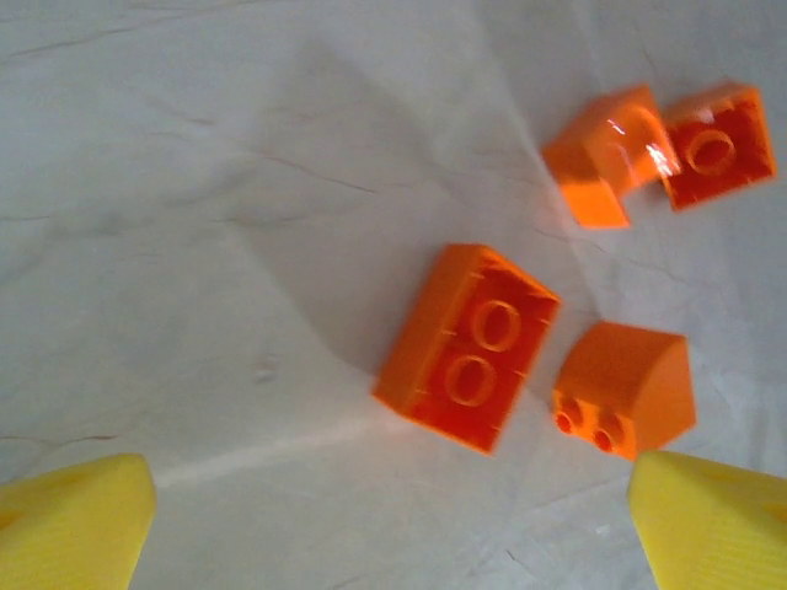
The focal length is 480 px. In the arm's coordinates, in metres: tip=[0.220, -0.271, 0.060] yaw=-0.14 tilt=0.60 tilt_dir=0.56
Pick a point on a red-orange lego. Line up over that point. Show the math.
Red-orange lego: pixel (466, 347)
Spot straight below the gripper: (316, 415)
Offset right in the image ≈ 0.035 m
Offset up in the image ≈ 0.019 m
Image right, in the arm's axes = (cos(yaw), sin(yaw)) = (cos(-0.14), sin(-0.14)) = (0.990, -0.140)
Image up, in the arm's axes = (-sin(yaw), cos(yaw)) = (0.140, 0.990)
Move = offset right × image right + offset up × image up = 0.035 × (0.990, -0.140) + 0.019 × (0.140, 0.990) = (0.037, 0.014) m
Target = tip + move = (0.220, -0.271) + (0.037, 0.014) = (0.257, -0.257) m
Length of the move = √(0.037² + 0.014²) = 0.040 m
Lined up already (within 0.02 m)? 0.040 ≥ 0.02, so no
